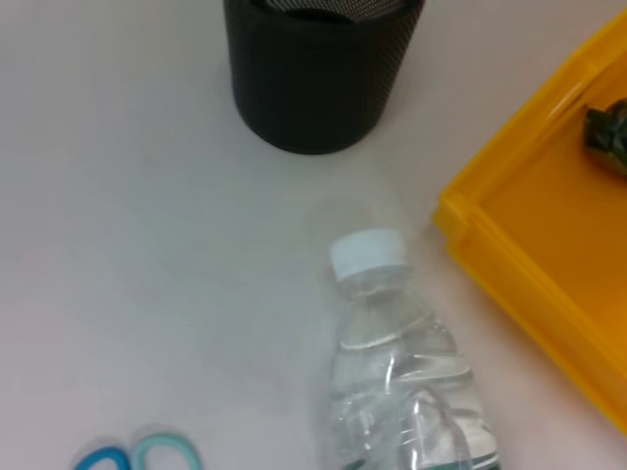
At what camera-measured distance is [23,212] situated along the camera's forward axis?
0.898 ft

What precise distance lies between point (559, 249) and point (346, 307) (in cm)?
11.0

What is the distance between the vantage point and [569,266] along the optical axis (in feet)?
0.949

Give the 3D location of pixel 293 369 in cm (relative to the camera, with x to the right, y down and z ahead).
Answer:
(-1.2, 5.9, 26.2)

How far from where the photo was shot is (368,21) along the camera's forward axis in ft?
0.648

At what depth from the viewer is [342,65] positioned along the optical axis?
0.221m

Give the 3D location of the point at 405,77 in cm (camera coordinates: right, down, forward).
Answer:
(4.4, -8.3, 31.1)

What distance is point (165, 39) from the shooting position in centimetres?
30.6

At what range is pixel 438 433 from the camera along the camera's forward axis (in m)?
0.231

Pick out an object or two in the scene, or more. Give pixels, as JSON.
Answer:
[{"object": "clear bottle", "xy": [402, 363]}]

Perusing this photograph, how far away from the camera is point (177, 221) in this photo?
0.914 ft

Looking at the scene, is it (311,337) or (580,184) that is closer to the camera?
(311,337)

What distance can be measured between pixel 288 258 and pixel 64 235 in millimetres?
102

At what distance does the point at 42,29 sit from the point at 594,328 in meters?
0.289

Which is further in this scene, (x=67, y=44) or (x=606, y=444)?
(x=67, y=44)

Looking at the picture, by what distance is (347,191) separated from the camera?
0.952ft

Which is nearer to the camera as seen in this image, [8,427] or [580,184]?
[8,427]

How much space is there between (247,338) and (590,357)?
0.456 feet
